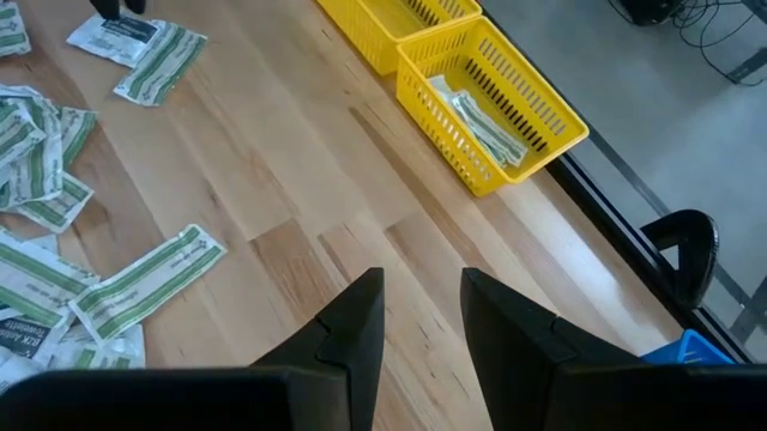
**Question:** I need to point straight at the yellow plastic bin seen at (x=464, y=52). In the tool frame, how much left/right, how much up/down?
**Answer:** right 6.2 cm and up 7.3 cm

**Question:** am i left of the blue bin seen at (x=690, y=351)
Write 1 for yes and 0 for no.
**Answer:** 1

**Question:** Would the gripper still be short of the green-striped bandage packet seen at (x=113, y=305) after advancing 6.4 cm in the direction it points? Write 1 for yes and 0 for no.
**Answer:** 1

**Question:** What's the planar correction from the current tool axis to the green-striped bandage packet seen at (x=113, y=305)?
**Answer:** left 17.6 cm and down 7.5 cm

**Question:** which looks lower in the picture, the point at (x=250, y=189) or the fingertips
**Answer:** the fingertips

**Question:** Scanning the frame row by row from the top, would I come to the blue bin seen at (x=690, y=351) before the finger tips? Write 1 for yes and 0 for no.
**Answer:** 0

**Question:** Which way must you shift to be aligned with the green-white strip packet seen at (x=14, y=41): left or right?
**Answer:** left

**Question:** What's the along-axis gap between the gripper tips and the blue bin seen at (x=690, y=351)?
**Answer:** 13.2 cm

